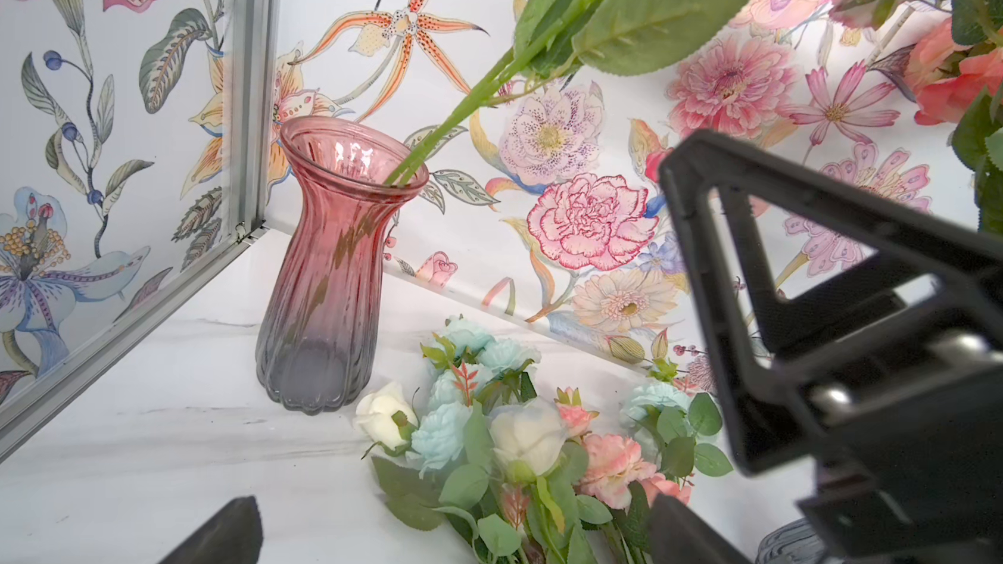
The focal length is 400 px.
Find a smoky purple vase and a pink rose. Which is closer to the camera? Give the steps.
Smoky purple vase: at (320, 324), depth ≈ 31.2 cm
Pink rose: at (589, 227), depth ≈ 52.4 cm
Comparison: 31.2 < 52.4
Closer: smoky purple vase
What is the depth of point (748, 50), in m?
0.41
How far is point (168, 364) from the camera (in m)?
0.34
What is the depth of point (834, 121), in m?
0.43
